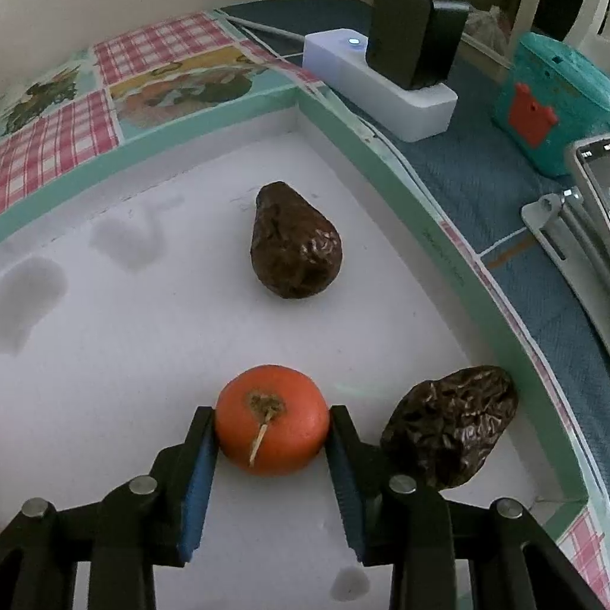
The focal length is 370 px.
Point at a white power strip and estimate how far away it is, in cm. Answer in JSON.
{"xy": [334, 56], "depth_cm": 19.5}
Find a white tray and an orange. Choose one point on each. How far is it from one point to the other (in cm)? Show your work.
White tray: pixel (163, 310), depth: about 14.7 cm
Orange: pixel (281, 399), depth: about 10.3 cm
Gap in the image plane: about 5.5 cm
Depth gap = 14.7 - 10.3 = 4.4 cm
Straight-line distance = sqrt(gap in the image plane^2 + depth gap^2) = sqrt(5.5^2 + 4.4^2) = 7.0 cm
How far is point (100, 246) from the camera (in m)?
0.161
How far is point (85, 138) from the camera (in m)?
0.193
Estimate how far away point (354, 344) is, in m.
0.139
